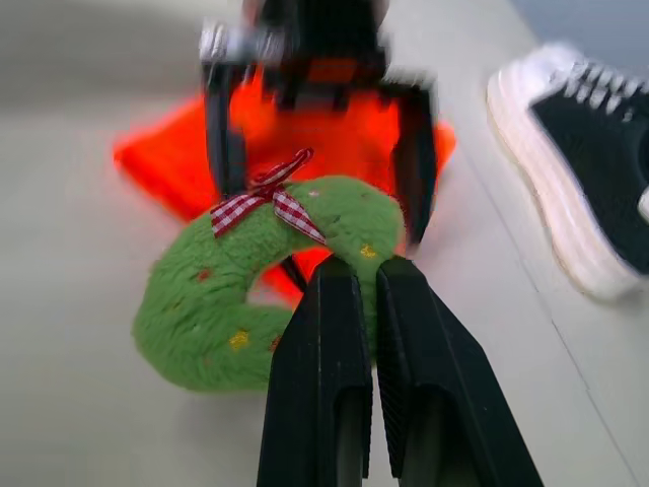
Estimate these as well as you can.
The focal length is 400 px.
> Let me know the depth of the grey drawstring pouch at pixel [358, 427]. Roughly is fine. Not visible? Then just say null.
null
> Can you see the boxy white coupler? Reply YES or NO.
NO
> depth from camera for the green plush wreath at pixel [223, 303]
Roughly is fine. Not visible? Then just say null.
around 4 inches
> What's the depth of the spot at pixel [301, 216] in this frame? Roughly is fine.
around 4 inches
